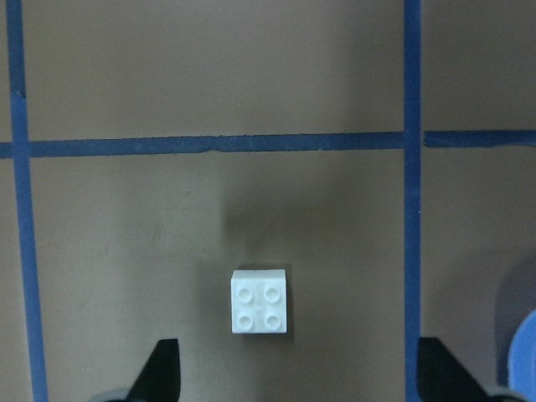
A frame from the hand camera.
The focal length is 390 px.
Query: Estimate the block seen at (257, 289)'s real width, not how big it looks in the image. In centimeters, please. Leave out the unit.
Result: 3.1
